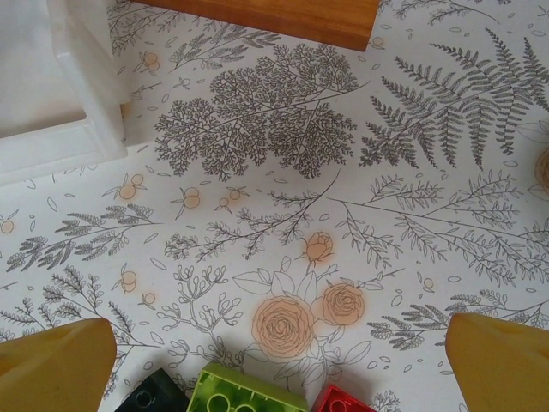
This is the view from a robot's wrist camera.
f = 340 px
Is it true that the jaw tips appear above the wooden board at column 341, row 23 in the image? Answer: no
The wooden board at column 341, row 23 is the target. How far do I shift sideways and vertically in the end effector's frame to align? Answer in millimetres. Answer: 47 right, 89 up
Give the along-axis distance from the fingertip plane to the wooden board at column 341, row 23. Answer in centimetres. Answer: 20.1
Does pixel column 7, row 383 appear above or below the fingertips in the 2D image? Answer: below
